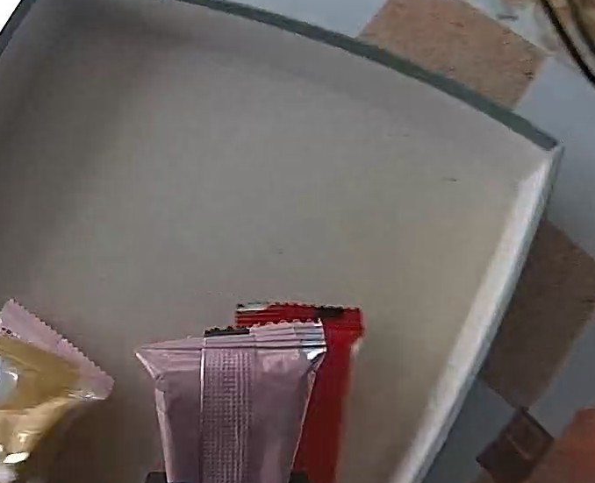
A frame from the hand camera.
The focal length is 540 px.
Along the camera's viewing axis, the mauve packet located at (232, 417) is 106 mm out.
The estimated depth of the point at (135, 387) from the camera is 205 mm.
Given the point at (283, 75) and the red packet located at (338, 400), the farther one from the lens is the point at (283, 75).
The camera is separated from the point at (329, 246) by 213 mm.
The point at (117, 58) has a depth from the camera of 237 mm.
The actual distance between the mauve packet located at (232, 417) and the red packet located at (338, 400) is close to 76 mm.
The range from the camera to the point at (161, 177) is 224 mm.
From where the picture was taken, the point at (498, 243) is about 208 mm away.
